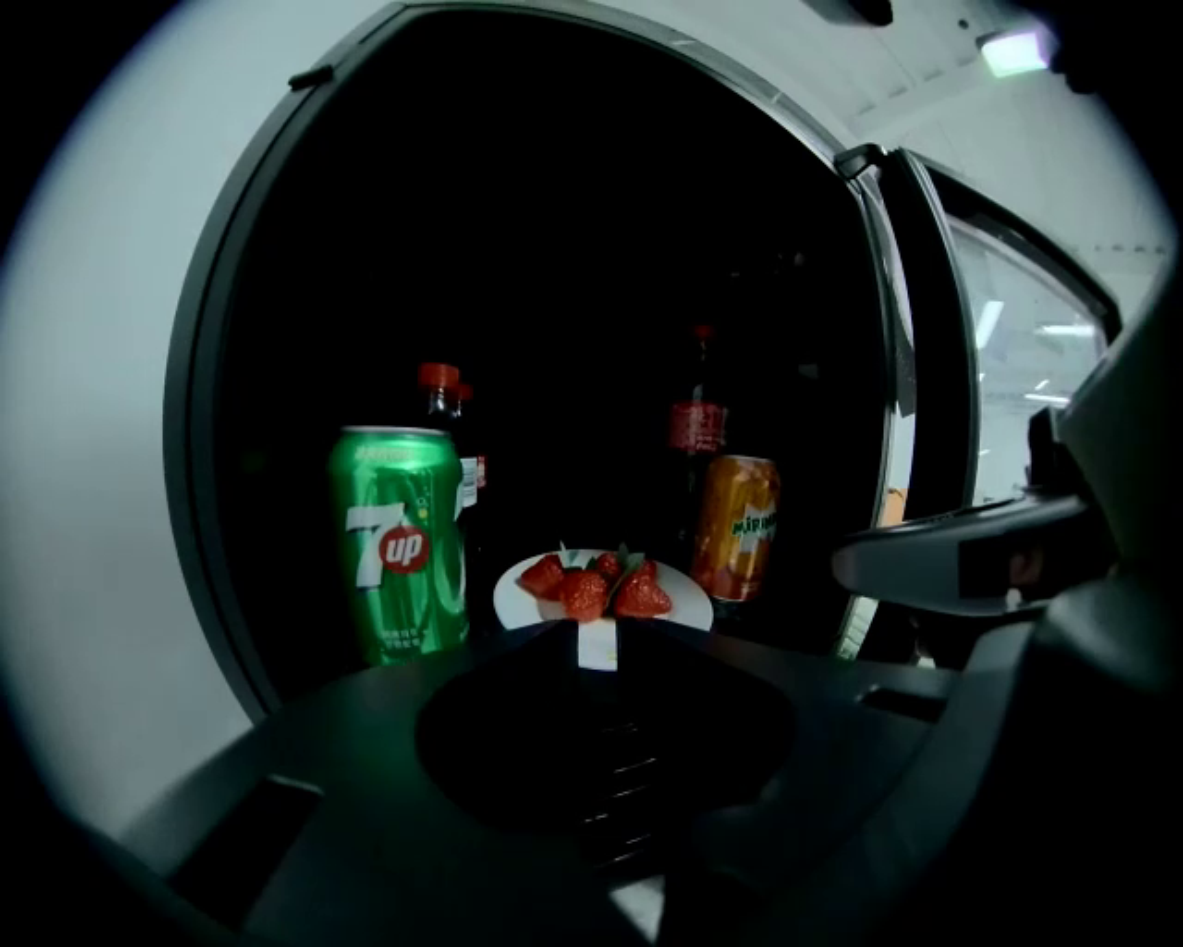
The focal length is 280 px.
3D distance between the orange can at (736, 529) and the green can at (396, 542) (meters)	0.202
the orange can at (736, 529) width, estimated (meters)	0.054
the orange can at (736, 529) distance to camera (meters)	0.186
